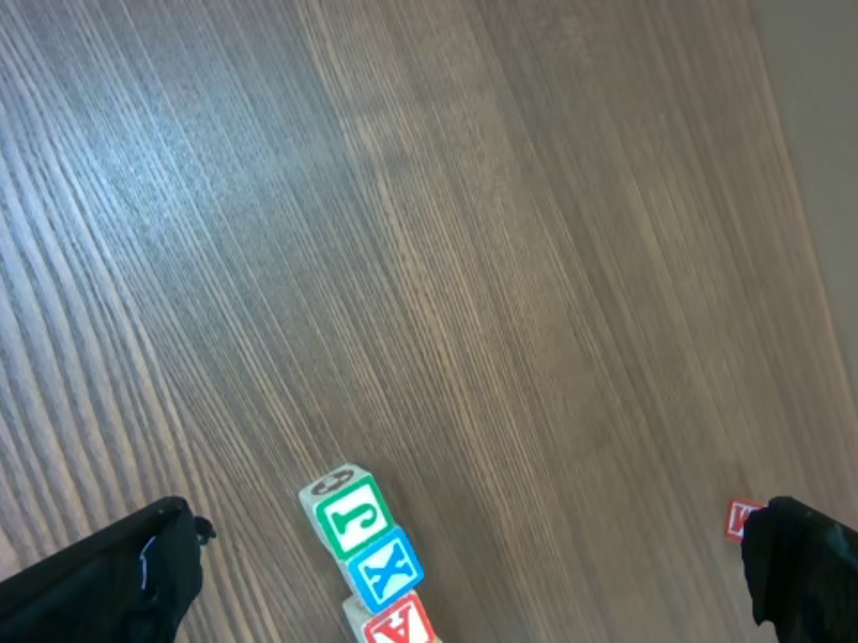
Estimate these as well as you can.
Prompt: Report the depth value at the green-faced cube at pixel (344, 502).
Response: 25.7 centimeters, roughly.

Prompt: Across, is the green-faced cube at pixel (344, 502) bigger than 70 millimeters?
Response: no

